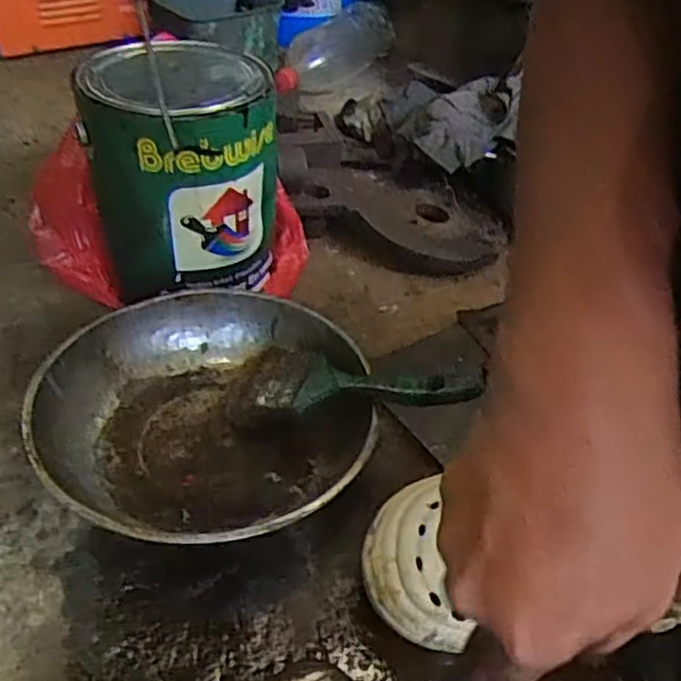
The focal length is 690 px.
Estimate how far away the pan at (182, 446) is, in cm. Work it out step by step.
Endpoints: (21, 417), (379, 417)
Actual size: about 27.2 cm
Size in pixels = 379 - 21 = 358 px
Depth = focal length * actual size / size in pixels = 690 * 27.2 / 358 = 52.4 cm
